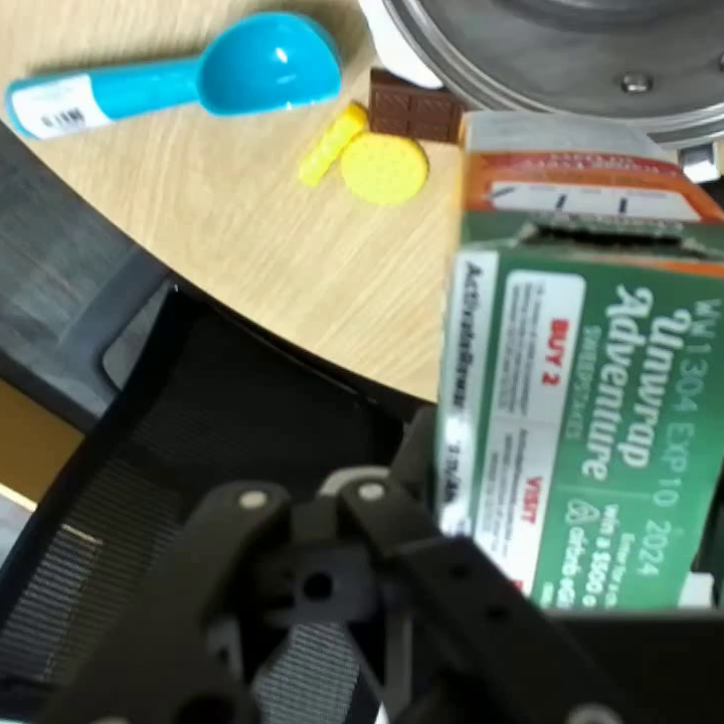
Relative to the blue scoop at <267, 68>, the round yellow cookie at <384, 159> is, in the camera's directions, 54 mm to the right, 29 mm down and 48 mm forward.
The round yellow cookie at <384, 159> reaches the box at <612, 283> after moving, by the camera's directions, 41 mm to the right, 98 mm down and 289 mm back.
